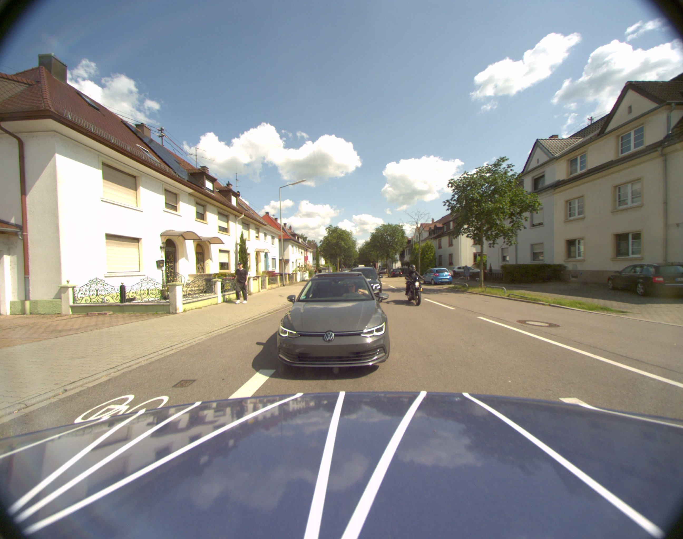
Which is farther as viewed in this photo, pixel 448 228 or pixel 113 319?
pixel 448 228

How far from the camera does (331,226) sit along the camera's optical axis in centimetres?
2766

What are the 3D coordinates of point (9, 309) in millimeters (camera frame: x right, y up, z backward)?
(-10981, -1233, -7897)

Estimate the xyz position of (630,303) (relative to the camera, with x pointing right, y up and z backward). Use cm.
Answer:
(1156, -125, -963)

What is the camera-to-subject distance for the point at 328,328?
3536 millimetres

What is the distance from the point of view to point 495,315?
7.88 metres

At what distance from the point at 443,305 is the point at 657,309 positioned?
22.9 feet

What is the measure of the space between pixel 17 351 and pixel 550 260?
27864 millimetres

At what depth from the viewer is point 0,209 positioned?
7864 mm

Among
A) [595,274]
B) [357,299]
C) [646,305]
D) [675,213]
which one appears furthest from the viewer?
[595,274]

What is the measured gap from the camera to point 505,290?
15220 mm

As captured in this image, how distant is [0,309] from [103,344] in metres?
6.41

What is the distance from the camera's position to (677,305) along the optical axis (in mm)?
8995

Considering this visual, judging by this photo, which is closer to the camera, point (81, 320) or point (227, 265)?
point (81, 320)

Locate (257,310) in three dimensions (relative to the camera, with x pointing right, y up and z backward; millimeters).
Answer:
(-3372, -1507, -9484)

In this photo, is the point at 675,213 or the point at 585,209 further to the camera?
the point at 585,209

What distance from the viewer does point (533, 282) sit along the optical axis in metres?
19.0

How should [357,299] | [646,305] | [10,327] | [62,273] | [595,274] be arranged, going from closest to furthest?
[357,299] → [10,327] → [62,273] → [646,305] → [595,274]

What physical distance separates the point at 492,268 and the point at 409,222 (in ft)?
36.4

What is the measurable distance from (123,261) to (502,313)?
15222 millimetres

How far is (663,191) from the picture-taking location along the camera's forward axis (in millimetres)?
12517

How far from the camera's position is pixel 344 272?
48.7m

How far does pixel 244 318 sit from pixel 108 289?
6.19m
